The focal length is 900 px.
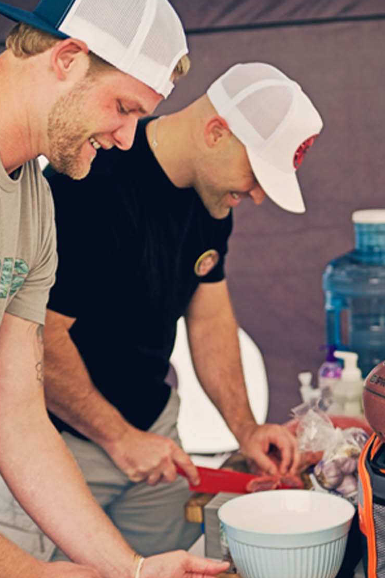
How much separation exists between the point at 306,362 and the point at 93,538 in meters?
2.02

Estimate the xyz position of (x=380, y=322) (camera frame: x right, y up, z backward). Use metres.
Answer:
(0.69, -0.12, -3.30)

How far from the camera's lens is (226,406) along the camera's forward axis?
2.32 metres

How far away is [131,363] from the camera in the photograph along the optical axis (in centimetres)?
210

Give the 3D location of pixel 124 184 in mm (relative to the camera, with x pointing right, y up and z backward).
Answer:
(-152, 231, -2000)

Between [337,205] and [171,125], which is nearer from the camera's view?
[171,125]

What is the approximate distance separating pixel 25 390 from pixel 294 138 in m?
0.84

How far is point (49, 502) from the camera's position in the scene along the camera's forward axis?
1.48 meters

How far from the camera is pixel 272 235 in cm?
334

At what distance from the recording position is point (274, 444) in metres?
1.97

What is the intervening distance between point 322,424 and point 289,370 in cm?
162

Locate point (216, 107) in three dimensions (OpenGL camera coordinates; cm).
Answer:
(5, 40, -200)

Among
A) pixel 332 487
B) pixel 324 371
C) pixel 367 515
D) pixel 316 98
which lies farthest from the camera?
pixel 316 98

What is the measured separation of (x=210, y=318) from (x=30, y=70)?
3.80 feet

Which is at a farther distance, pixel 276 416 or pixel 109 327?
pixel 276 416

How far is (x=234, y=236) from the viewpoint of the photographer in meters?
3.35

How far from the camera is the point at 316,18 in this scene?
3137mm

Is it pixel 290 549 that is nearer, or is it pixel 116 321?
pixel 290 549

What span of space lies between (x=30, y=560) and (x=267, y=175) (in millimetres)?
1037

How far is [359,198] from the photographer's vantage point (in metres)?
3.27

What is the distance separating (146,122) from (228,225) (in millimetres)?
339

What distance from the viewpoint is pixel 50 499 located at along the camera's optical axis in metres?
1.48

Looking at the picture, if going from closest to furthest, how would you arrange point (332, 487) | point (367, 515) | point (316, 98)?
point (367, 515) < point (332, 487) < point (316, 98)
